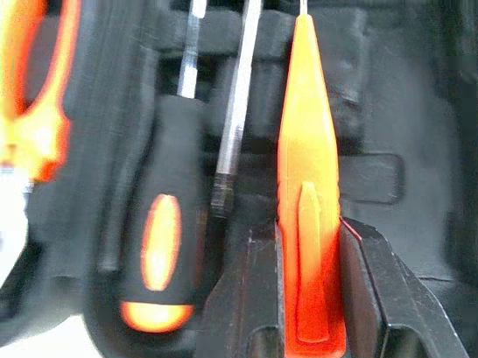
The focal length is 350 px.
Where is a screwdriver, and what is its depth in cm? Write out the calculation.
Pixel: (308, 159)
Endpoints: (278, 182), (338, 180)
Span in pixels = sqrt((338 - 278)^2 + (182 - 180)^2) = 60 px
Actual span ≈ 1.6 cm
Depth = focal length * actual span / span in pixels = 350 * 1.6 / 60 = 9.3 cm
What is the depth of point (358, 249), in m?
0.076
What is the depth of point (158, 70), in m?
0.127
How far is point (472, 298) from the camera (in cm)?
10.3
